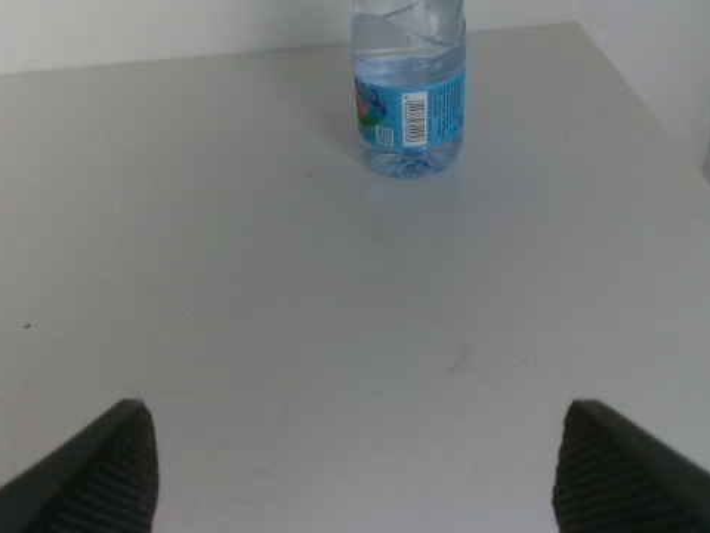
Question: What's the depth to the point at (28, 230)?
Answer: 0.409 meters

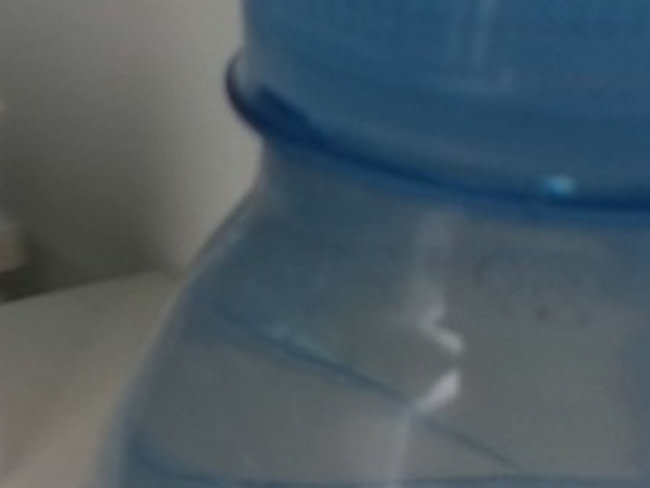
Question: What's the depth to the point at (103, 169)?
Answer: 0.691 meters

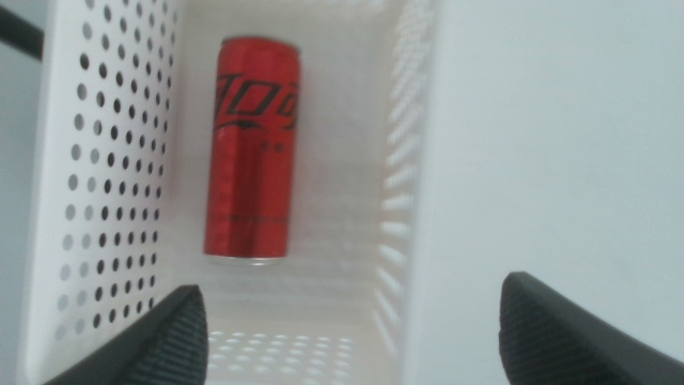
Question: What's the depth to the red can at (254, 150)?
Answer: 0.280 meters

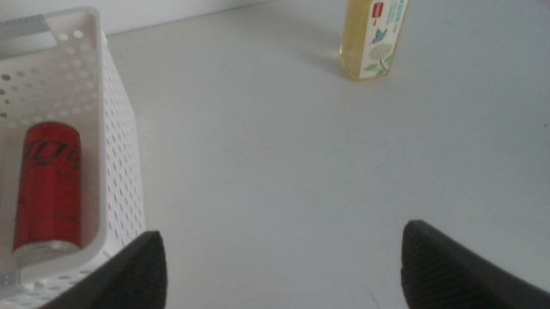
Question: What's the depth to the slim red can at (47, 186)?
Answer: 0.357 meters

